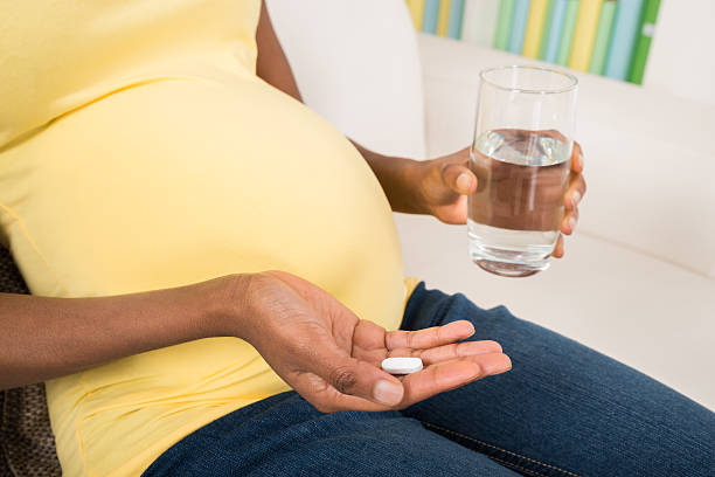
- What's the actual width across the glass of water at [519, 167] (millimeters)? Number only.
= 64
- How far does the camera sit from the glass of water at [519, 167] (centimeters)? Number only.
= 72.4
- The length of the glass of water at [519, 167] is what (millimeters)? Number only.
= 135
